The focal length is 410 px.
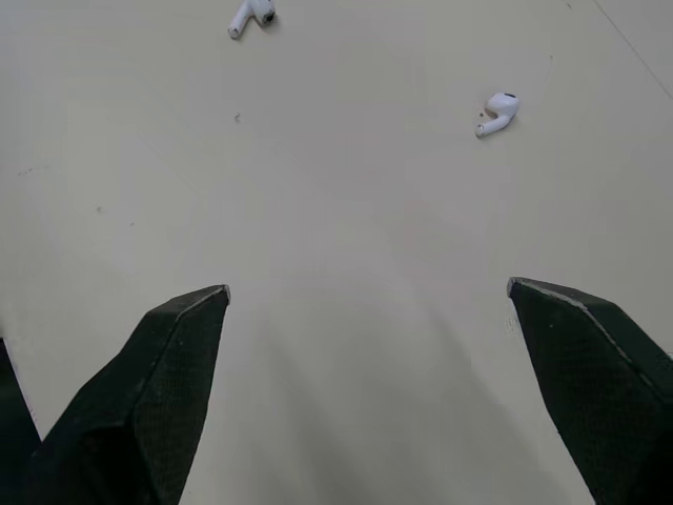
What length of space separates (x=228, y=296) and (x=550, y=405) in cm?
7.8

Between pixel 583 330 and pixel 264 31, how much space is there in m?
0.204

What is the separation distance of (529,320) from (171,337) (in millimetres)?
76

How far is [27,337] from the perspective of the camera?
14.7 cm

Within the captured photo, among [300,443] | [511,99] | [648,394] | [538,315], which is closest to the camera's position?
[648,394]

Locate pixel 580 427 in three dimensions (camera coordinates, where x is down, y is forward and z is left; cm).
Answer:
(3.1, 7.4, -4.4)

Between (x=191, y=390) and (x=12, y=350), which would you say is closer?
(x=191, y=390)

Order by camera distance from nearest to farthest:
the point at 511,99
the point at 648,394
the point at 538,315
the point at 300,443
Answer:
the point at 648,394
the point at 538,315
the point at 300,443
the point at 511,99

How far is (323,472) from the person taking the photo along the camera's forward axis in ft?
0.386

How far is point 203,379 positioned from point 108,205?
4.59 inches

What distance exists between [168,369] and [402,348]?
96 mm

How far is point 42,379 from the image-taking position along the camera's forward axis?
0.143m

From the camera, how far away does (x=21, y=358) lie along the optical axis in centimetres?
14.5

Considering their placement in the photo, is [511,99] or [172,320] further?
[511,99]

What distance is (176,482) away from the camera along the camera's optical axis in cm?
6.9

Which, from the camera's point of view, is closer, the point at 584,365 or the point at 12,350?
the point at 584,365

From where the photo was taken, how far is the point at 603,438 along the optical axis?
2.68 inches

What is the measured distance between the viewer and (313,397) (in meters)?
0.125

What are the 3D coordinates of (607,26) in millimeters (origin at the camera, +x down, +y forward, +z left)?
(-138, 246, -162)

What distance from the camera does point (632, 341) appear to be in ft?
0.218

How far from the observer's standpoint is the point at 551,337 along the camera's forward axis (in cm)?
8.3

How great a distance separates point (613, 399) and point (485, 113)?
6.77 inches

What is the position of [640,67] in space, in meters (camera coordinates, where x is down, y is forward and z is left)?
(-0.110, 0.240, -0.178)
